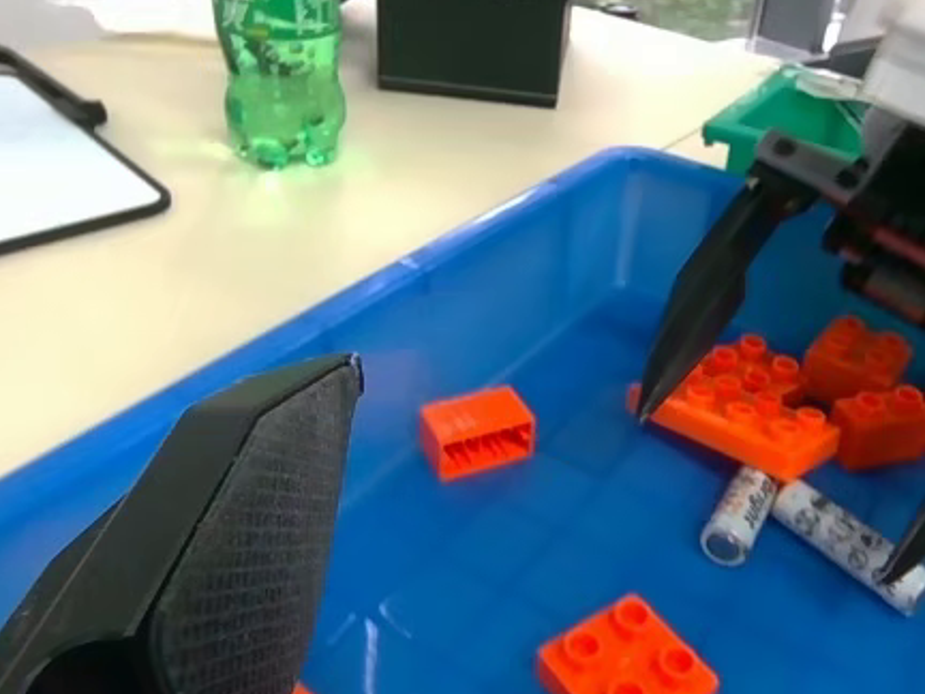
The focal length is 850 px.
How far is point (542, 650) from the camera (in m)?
0.193
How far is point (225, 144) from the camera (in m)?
0.468
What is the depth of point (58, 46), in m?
0.557
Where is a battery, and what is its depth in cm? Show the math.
Position in the image: (814, 517)
Opposite edges: (779, 490), (923, 597)
Apparent span = √((923 - 779)² + (597 - 490)²) = 179 px
Actual span ≈ 4.5 cm
Depth = focal length × actual span / apparent span = 850 × 4.5 / 179 = 21.4 cm
